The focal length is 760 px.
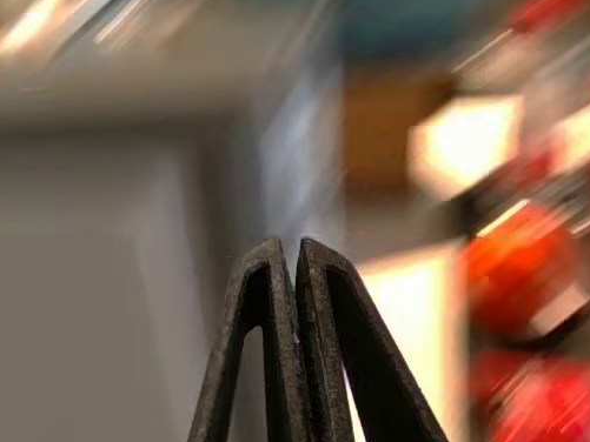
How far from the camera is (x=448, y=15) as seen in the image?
2.421 ft

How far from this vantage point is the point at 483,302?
2.000 ft

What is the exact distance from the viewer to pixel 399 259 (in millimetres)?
732

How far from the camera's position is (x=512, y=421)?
0.51 m

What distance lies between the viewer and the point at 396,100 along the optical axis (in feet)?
2.55

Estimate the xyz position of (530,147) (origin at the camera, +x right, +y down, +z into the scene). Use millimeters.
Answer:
(203, -63, 694)

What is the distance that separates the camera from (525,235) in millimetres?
600

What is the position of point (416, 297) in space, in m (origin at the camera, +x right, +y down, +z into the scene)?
(0.106, 0.069, 0.686)

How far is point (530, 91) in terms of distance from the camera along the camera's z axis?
2.286 feet

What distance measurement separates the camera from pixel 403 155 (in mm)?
806

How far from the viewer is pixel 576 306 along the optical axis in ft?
2.04

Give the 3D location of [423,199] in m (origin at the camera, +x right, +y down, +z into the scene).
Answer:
(0.133, -0.022, 0.829)
